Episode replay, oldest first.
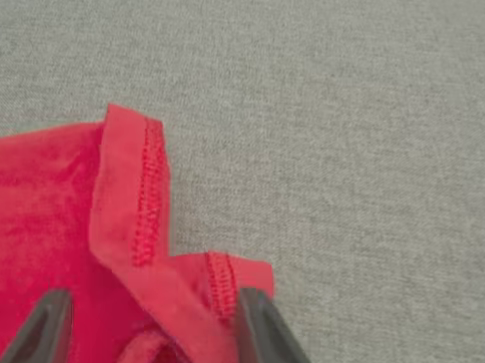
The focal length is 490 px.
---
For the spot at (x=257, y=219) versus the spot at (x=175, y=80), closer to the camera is the spot at (x=257, y=219).
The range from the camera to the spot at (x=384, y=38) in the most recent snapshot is 24.2cm.
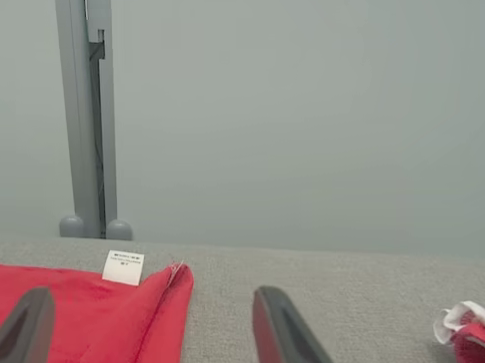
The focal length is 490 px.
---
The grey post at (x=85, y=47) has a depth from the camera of 65.5cm.
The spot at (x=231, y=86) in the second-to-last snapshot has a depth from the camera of 20.0cm.
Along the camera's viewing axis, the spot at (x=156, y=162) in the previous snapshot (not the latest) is 13.4cm out.
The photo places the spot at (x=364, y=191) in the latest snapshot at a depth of 72.0cm.
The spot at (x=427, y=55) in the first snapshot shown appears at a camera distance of 23.8cm.
